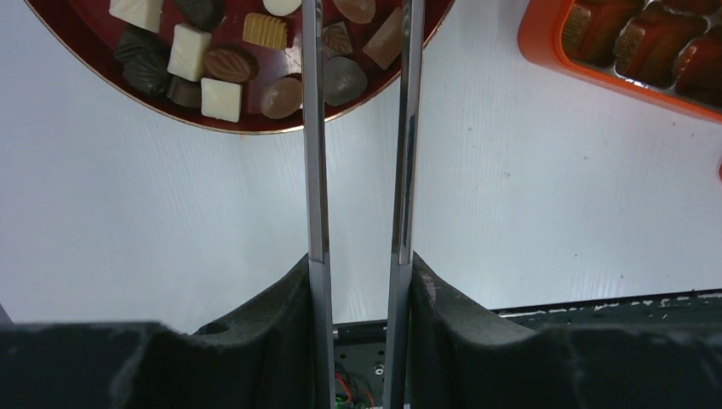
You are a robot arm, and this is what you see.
if the hand moves 10 inches straight ahead, does it still fall short of the chocolate at (344, 77) no
In this image, how far are the gripper's fingertips from the round dark-red plate at (86, 29) (inches)? 10.3 inches
How far is the orange tin at (547, 31) beyond where the jaws currently end, along the gripper axis (inches)? 5.5 inches
Determine the left-right offset of the orange tin at (547, 31) from the fingertips. In inches, please. right by 4.4 inches
The chocolate at (344, 77), left of the hand or right of it? left
